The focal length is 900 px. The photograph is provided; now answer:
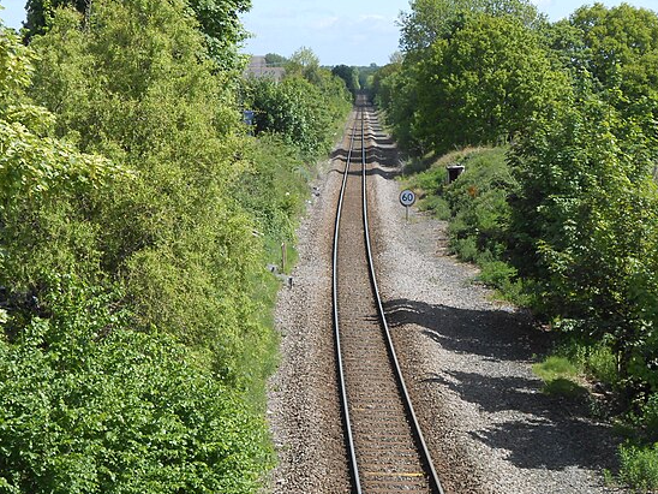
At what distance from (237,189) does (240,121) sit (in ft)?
32.3

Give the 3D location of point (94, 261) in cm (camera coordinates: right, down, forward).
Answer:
(-382, 23, 1465)

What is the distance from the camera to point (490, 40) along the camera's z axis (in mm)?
55752

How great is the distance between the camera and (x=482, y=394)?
66.6 feet

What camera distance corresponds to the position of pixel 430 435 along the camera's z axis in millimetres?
17849

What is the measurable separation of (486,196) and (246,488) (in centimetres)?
3069

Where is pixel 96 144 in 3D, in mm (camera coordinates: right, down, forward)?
(-3922, -1724, 15180)

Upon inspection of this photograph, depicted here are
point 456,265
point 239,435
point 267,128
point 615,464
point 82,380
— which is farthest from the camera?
point 267,128

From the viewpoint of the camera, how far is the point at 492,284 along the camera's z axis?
30380mm

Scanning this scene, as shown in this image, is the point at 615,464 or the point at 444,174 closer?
the point at 615,464

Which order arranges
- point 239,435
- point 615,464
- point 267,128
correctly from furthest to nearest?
point 267,128 → point 615,464 → point 239,435

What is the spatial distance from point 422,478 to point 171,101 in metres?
8.11

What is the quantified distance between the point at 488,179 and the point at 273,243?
49.6ft

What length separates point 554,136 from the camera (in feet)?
80.5

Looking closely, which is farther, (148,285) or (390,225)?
(390,225)

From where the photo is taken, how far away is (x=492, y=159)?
4926cm

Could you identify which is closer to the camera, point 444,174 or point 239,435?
point 239,435

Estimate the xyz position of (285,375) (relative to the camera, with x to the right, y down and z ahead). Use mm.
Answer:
(-1036, 3040, 21314)

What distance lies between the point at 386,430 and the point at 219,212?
5522mm

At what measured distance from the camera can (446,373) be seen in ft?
70.6

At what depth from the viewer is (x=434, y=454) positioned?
1696cm

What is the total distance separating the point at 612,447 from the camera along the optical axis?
57.4 ft

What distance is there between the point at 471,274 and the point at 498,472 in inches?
648
